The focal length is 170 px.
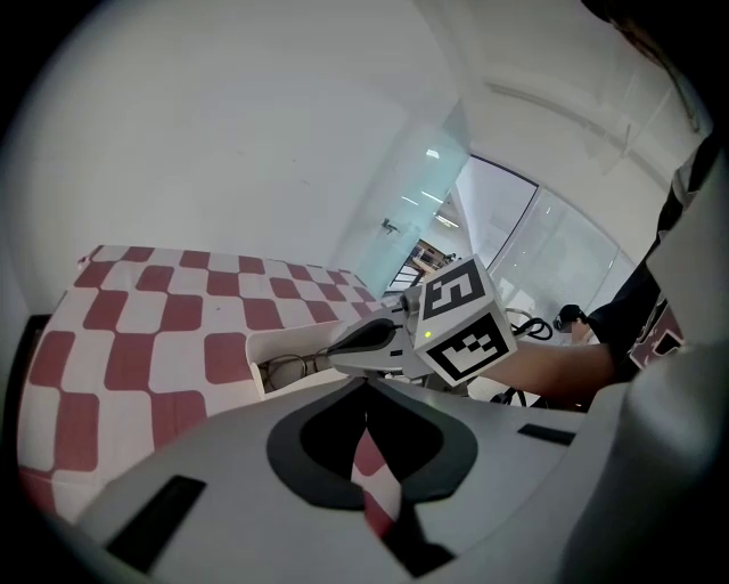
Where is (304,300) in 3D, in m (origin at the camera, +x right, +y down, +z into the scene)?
(-0.139, 0.018, 0.400)

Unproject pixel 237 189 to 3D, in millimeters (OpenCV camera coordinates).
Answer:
(-629, -520, 677)

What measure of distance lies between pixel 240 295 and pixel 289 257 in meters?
0.944

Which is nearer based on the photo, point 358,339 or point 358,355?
point 358,355

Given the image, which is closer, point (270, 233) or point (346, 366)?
point (346, 366)

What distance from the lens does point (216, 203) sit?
64.7 centimetres

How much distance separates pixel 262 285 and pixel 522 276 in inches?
87.99

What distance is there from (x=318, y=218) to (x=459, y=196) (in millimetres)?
2747

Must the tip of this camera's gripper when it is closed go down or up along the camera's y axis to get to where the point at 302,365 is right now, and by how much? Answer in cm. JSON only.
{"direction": "down", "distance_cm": 5.2}

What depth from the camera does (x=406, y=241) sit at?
1934mm

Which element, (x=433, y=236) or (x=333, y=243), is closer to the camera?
(x=333, y=243)

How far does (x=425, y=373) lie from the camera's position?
0.131 metres

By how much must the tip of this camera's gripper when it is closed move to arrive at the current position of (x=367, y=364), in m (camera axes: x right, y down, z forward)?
(-0.003, 0.018, 0.056)

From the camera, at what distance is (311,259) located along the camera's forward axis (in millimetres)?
1300

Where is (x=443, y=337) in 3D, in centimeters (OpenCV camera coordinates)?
(5.3, 2.9, 10.5)

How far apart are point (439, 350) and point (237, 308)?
1.064 ft

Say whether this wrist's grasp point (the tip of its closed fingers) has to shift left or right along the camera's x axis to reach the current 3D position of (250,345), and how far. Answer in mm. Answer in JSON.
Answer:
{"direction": "left", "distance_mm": 165}

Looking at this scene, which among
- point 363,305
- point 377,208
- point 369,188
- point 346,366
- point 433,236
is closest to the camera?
point 346,366

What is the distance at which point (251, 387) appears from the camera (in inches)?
7.27

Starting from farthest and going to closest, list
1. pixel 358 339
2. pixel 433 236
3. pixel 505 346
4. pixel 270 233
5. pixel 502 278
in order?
pixel 433 236 > pixel 502 278 > pixel 270 233 > pixel 358 339 > pixel 505 346

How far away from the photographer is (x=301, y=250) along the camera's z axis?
118.9 cm

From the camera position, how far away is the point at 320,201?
103.7cm

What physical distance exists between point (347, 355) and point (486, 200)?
10.616ft

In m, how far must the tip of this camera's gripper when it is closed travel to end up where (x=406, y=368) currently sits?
0.046

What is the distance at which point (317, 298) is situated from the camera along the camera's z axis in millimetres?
435

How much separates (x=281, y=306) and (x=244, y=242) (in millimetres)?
816

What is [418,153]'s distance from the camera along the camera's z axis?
3.944 feet
